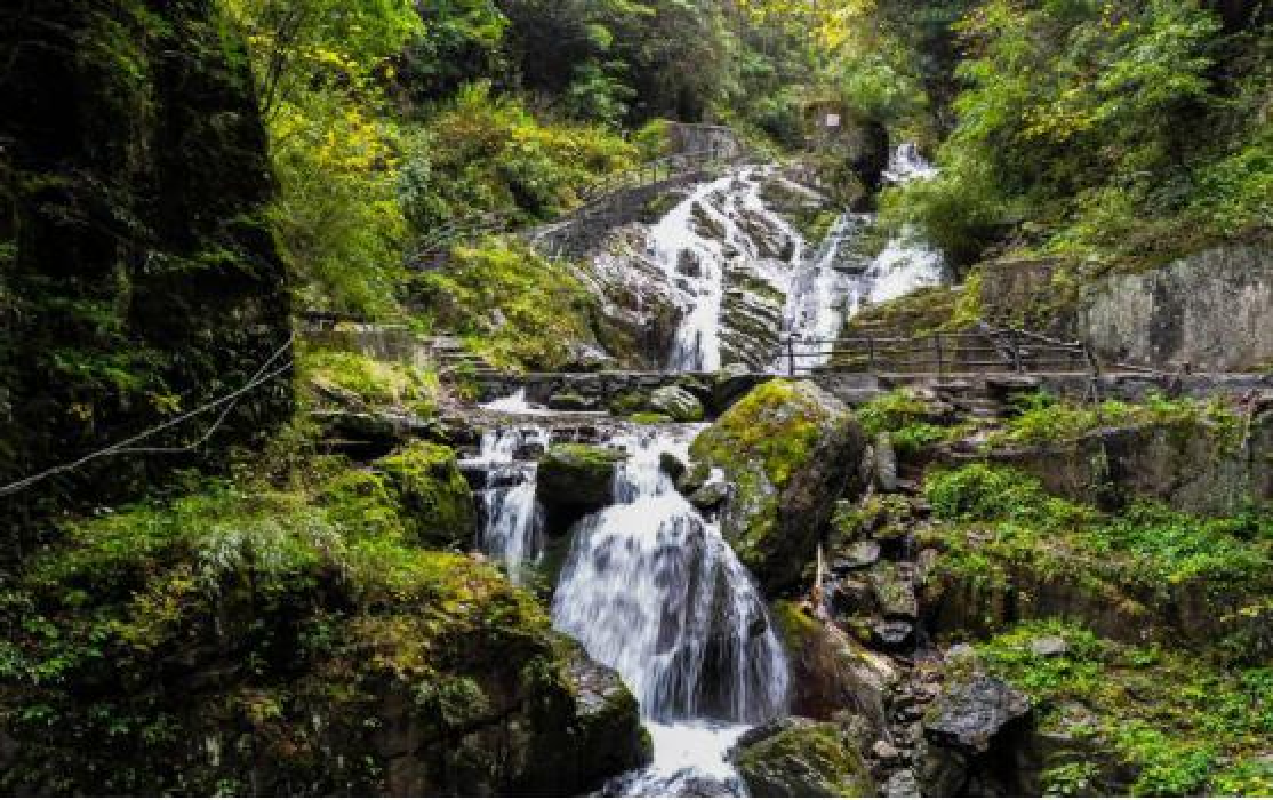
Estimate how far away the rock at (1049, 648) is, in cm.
791.0
